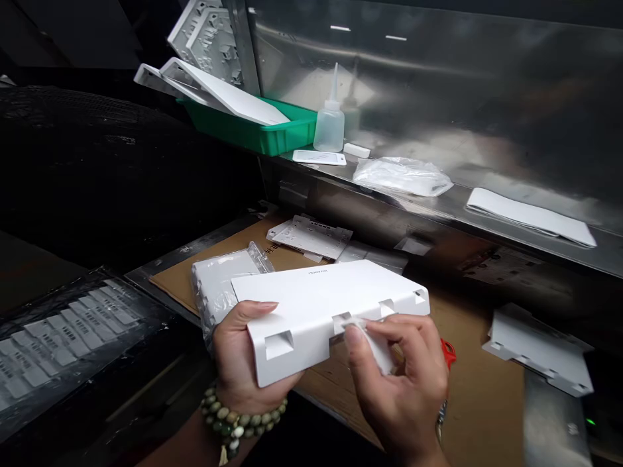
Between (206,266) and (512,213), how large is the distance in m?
0.709

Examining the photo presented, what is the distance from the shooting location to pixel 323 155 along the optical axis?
1.493ft

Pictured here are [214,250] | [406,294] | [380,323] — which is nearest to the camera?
[380,323]

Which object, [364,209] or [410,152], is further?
[364,209]

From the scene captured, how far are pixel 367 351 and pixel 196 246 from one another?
0.730m

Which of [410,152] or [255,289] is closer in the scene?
[255,289]

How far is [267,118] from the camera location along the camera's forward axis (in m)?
0.400

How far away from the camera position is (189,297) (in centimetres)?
60.9

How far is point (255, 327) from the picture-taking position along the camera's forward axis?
0.188m

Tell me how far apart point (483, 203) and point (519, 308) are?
50.6 cm

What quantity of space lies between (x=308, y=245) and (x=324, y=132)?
16.08 inches

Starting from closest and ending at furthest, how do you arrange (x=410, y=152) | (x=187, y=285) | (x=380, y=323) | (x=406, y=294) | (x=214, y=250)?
(x=380, y=323) → (x=406, y=294) → (x=410, y=152) → (x=187, y=285) → (x=214, y=250)

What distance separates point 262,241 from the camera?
742 mm

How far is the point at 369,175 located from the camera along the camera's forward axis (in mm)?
370

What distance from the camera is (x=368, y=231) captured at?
2.390 ft

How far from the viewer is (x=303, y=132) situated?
463mm

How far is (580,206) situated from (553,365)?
52.5cm

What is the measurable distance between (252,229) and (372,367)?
71.0cm

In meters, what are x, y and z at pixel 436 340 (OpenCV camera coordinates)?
(0.104, 0.119, 0.156)

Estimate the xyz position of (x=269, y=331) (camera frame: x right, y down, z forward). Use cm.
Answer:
(-3.5, 11.0, 18.4)

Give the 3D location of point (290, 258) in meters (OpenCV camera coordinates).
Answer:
(-0.063, 0.106, 0.692)

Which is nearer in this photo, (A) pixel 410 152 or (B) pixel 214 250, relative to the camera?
(A) pixel 410 152

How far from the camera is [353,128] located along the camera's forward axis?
478mm
